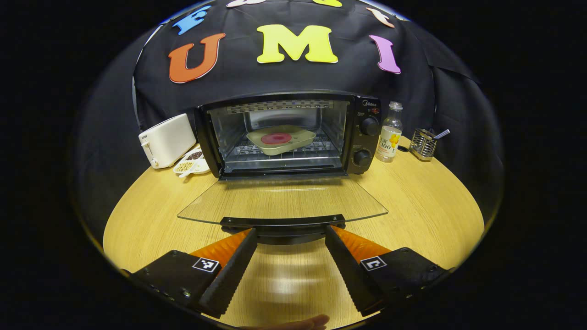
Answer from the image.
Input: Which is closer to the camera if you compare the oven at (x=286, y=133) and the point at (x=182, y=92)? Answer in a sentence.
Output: From the camera's viewpoint, the closer of the oven at (x=286, y=133) and the point at (x=182, y=92) is the oven at (x=286, y=133).
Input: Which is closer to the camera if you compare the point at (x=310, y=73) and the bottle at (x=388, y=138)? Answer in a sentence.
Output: From the camera's viewpoint, the closer of the point at (x=310, y=73) and the bottle at (x=388, y=138) is the bottle at (x=388, y=138).
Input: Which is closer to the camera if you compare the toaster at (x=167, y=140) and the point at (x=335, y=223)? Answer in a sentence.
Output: From the camera's viewpoint, the closer of the toaster at (x=167, y=140) and the point at (x=335, y=223) is the point at (x=335, y=223).
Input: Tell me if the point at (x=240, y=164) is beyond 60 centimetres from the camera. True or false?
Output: False.
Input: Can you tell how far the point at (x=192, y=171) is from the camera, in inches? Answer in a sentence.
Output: In this image, the depth of the point at (x=192, y=171) is roughly 12.8 inches.
